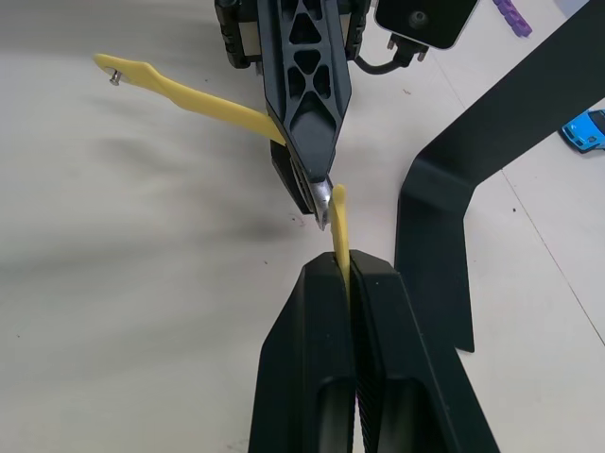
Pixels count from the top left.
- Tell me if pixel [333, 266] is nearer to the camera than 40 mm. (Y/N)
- N
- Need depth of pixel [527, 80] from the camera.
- approx. 181 mm
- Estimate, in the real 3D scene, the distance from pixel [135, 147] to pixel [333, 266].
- approx. 147 mm
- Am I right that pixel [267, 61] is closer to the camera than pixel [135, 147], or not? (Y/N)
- Y
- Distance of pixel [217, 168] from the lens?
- approx. 199 mm
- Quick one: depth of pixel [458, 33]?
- approx. 170 mm
